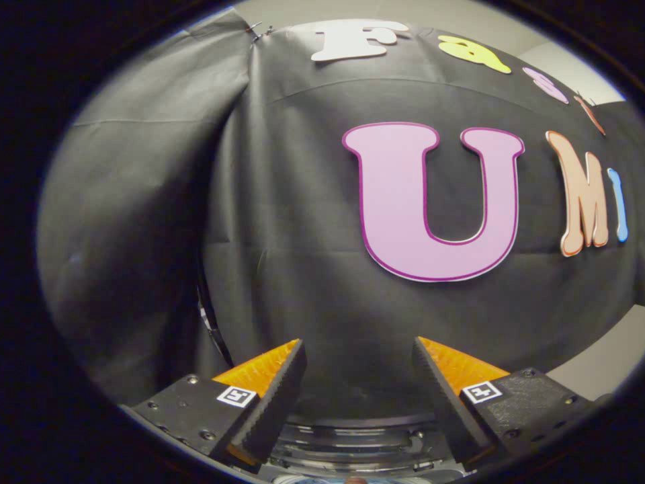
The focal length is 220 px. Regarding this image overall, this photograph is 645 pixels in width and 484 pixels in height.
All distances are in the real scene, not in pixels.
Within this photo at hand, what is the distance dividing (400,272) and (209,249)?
0.318 metres

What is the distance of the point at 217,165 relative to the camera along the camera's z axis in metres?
0.335

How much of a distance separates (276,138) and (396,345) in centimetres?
48.4

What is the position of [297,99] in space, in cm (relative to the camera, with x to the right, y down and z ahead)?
(-6.8, -32.5, 35.1)

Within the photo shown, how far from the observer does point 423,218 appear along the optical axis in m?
0.314

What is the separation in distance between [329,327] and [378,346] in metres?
0.097

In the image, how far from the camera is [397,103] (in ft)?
0.976

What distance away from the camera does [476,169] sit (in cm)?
27.7

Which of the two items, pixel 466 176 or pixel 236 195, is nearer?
pixel 466 176

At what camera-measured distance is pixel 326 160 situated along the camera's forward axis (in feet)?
1.150

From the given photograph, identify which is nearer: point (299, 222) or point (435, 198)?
point (435, 198)

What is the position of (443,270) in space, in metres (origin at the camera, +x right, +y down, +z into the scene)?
(0.193, 0.052, 0.312)

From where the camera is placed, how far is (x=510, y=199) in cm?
26.2

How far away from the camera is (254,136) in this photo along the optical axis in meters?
0.365

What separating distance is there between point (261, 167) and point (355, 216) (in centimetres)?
19.8

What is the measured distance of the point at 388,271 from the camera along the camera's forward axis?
33.8 cm

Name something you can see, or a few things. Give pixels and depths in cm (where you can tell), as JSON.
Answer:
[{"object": "washing machine", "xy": [359, 440]}, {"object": "black cloth wall", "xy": [305, 222], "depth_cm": 36.7}]
